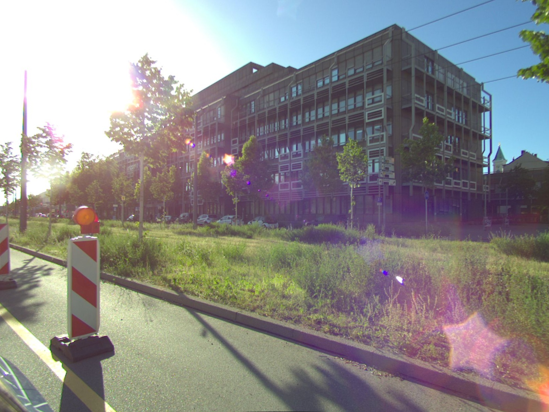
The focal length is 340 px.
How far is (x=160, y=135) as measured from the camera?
999 cm

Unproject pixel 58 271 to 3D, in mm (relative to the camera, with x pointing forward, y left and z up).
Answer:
(8861, 5462, -1622)

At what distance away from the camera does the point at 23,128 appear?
2102 centimetres

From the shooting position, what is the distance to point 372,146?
36.5 m

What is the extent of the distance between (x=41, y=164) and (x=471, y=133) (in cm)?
4685

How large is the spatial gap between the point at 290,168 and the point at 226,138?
16.1 m

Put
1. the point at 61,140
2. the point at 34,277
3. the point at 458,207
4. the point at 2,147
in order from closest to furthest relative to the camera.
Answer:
the point at 34,277, the point at 61,140, the point at 2,147, the point at 458,207

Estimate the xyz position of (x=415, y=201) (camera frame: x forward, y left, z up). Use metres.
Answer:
(37.17, -15.50, 0.54)

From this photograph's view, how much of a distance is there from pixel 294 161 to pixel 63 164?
32454mm

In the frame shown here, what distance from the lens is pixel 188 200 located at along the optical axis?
55.9 metres

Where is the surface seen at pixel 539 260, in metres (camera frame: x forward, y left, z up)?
(10.36, -8.22, -1.62)

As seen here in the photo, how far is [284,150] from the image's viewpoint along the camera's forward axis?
163ft

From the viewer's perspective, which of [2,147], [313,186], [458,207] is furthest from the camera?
[458,207]

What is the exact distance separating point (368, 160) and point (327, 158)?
13.0 m

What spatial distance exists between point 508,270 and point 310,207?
46.5m

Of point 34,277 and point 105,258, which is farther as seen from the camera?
point 105,258

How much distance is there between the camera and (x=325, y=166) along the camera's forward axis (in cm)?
3178

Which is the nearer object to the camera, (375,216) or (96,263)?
(96,263)

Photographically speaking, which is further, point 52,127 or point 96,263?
point 52,127

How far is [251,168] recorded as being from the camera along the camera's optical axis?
3985 cm

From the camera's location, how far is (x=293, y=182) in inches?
2049

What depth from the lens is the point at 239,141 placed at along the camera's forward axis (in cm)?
5907

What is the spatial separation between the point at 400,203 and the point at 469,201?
1527cm
